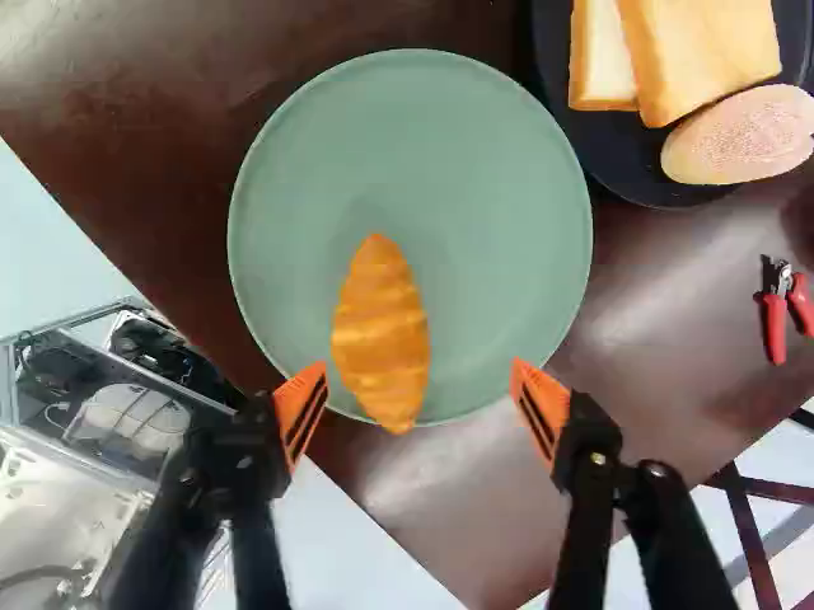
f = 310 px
The estimated width of the croissant @ x=382, y=334 is 6.4 centimeters.
The real-world distance between the plate @ x=485, y=192 and the croissant @ x=382, y=334 is approximately 12.9 centimeters.
Based on the photo, the length of the croissant @ x=382, y=334 is estimated at 13.2 centimeters.
Between the plate @ x=485, y=192 and the croissant @ x=382, y=334, the one more in the foreground is the croissant.
